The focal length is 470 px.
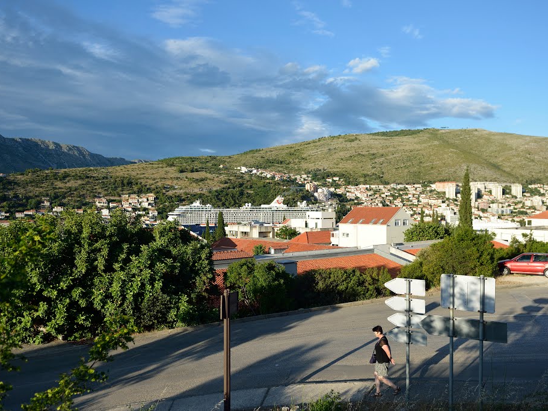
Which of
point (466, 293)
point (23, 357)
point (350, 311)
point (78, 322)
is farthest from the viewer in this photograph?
point (350, 311)

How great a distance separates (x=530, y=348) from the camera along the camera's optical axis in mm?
9836

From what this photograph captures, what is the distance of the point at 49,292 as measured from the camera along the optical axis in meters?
11.0

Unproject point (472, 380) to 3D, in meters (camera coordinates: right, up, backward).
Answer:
(3.43, -3.02, -8.10)

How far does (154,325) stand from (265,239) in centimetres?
5394

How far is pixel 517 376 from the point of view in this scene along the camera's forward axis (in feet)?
26.9

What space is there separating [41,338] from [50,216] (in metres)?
2.94

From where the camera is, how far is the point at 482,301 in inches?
249

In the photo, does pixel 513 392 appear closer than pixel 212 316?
Yes

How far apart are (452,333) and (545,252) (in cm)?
2223

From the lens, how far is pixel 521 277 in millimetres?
20129

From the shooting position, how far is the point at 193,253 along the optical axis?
1340cm

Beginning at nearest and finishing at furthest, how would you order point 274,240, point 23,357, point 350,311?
point 23,357, point 350,311, point 274,240

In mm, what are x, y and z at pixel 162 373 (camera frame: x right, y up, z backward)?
(-2159, -3255, -9209)

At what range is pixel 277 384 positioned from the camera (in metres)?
8.33

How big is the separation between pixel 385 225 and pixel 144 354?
4024 centimetres

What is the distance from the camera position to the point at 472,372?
856 centimetres

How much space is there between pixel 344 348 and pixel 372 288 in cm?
645

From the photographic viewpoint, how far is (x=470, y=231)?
1978 centimetres

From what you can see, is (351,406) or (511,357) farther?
(511,357)

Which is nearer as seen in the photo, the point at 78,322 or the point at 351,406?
the point at 351,406

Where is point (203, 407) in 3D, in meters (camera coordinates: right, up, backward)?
(-1.10, -3.13, -7.38)

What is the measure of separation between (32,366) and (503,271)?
18.9m
